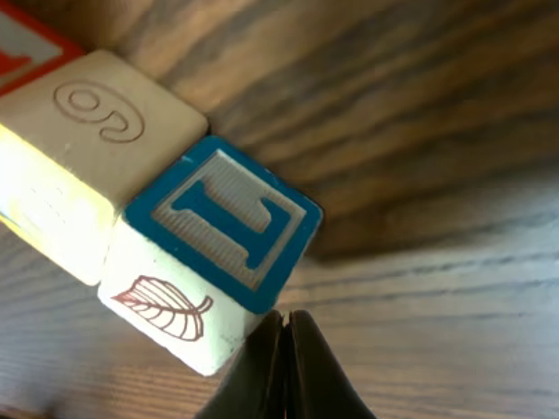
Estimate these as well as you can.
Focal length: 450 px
For a robot that picked up the yellow-faced block at pixel (85, 134), which way would it carry it to reach the pale block at pixel (213, 231), left or right in the frame?
right
in the photo, does the pale block at pixel (213, 231) have to go down or up to get to the yellow-faced block at pixel (85, 134)?
up
Check this for me: is the yellow-faced block at pixel (85, 134) narrower than 4 centimeters? Answer yes or no.
yes
